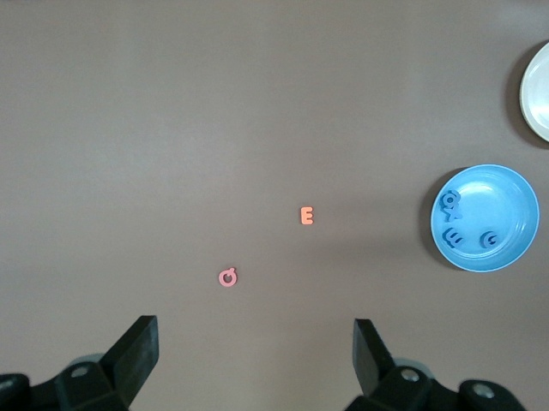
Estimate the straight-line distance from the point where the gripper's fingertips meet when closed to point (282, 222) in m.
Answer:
0.464

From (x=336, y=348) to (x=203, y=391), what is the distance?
0.279m

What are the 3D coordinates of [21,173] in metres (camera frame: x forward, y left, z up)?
(0.616, 0.478, 0.067)

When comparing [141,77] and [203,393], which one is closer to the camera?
[141,77]

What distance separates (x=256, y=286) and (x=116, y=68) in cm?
47.9

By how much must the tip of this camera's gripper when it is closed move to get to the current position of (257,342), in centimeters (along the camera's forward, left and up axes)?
(48.4, 2.8, -19.8)

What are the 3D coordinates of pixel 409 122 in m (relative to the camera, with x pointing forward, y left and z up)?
(0.610, -0.244, 0.161)

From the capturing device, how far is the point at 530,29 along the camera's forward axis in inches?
23.41

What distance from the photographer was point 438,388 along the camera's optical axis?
4.16 inches

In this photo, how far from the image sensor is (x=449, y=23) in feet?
1.946

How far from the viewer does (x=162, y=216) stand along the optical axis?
62.5cm

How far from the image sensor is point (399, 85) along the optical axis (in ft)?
1.980

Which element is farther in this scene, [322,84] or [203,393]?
[203,393]

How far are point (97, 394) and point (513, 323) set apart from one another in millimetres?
774

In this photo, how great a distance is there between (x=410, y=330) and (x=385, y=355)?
60.4 centimetres

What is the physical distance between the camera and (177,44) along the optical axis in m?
0.596

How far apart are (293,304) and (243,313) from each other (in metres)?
0.100

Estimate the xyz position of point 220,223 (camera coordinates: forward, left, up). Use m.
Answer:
(0.627, 0.108, -0.028)

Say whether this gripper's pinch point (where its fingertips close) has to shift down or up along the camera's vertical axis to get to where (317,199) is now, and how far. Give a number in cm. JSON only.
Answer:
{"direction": "up", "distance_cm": 8.1}

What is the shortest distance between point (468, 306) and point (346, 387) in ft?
0.949

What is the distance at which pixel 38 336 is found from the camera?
645mm

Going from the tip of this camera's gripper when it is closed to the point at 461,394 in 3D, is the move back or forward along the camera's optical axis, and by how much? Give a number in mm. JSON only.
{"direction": "back", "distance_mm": 67}

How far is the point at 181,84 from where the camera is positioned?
0.603m

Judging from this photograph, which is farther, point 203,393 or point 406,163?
point 203,393

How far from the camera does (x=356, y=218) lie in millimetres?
626
